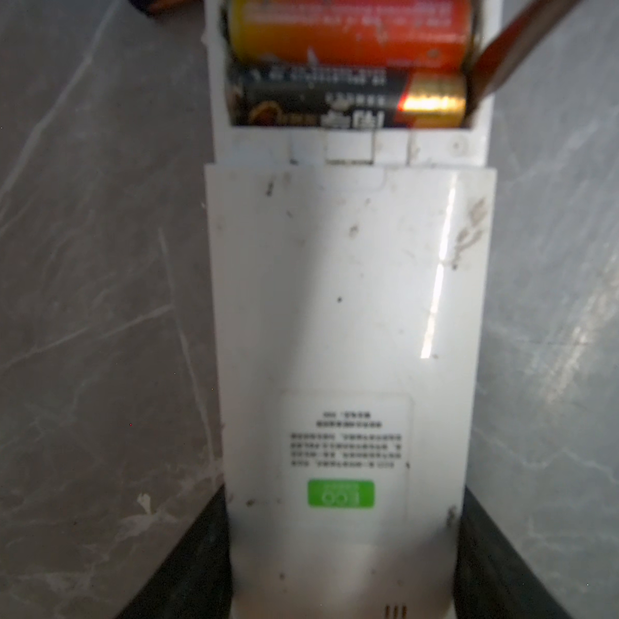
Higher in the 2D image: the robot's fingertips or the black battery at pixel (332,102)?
In the 2D image, the black battery at pixel (332,102) appears higher than the robot's fingertips.
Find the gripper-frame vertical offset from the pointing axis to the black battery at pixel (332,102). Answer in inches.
Shift 3.5 inches up.
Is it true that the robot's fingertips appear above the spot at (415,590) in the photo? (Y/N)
Y.
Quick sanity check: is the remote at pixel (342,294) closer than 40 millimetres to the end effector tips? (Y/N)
N
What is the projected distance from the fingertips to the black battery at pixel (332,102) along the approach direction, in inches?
About 0.4 inches, forward only.
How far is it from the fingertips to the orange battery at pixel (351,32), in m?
It measures 0.101 metres.
